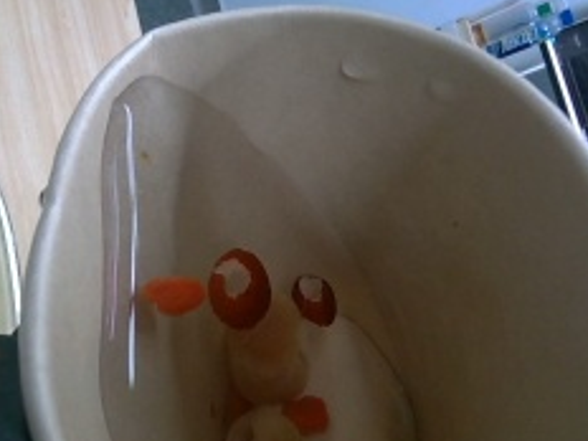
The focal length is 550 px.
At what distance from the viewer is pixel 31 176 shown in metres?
0.371

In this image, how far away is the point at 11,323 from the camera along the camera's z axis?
20.4cm

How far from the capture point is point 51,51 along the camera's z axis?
41.7 cm

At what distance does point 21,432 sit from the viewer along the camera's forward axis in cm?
5.6

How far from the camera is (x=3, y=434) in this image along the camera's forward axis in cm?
5.6

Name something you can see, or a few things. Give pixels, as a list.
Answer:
- paper cup (348,264)

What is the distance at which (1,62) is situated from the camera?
0.374 meters

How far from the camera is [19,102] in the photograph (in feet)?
1.243
